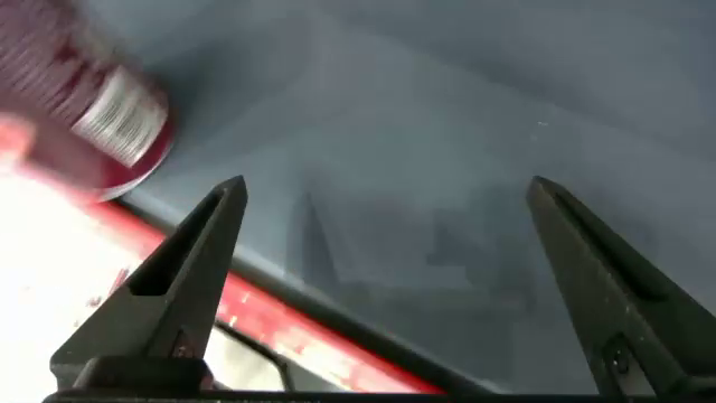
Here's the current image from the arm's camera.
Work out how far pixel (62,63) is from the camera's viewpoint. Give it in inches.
5.0
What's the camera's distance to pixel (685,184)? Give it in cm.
16.7
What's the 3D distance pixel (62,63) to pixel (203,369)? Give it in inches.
4.9
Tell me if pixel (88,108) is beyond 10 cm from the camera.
Yes
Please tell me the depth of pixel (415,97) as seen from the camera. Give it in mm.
186
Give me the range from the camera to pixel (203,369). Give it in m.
0.064
